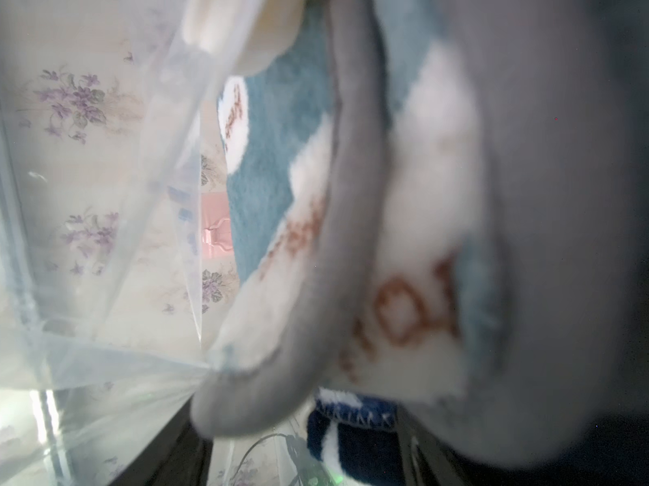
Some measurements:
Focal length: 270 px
Distance of the point at (102, 203) from the lens? Answer in centimeters. Just the number. Answer: 46.3
Give me the depth of the point at (14, 267). Answer in centimeters. Just the number. Answer: 39.5
How far into the scene is the point at (63, 221), counting from the camera? Answer in centimeters. Just the number. Answer: 43.8
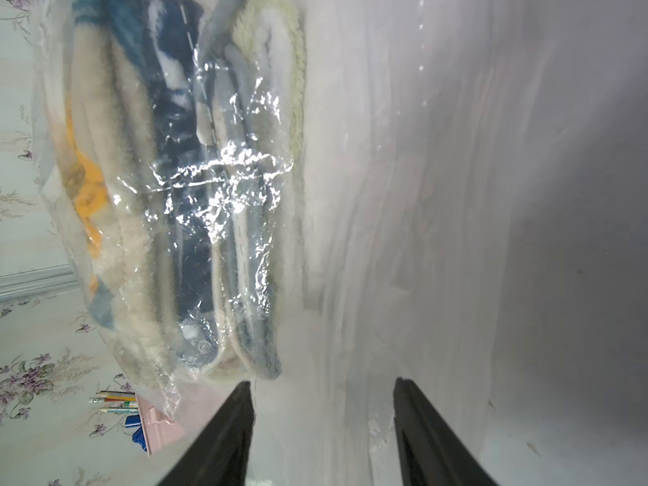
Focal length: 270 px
Distance of the point at (138, 271) from the lens? Answer in centimeters. Just the number. Answer: 13.4
Give me the depth of the point at (246, 248). Answer in centimeters. Just the number. Answer: 14.3
How far into the scene is the point at (33, 276), counting from the camera? Answer in centimeters. Just the number. Answer: 61.9
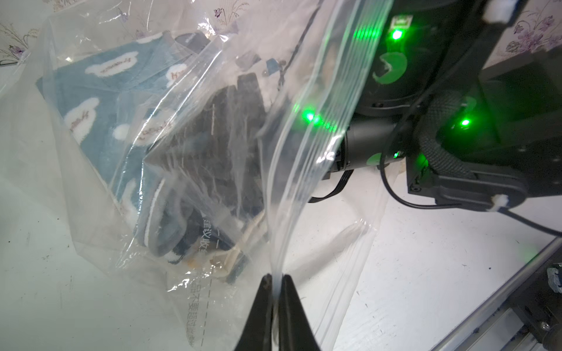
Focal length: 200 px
Distance of the point at (294, 272) from the lens? Answer in centimeters. Just the number. Answer: 27.1
Give me the depth of the point at (505, 280). Answer in centimeters. Just the number. Answer: 29.8
How far into the scene is the point at (428, 84), counting from the camera? Answer in centimeters. Just the number. Answer: 11.9
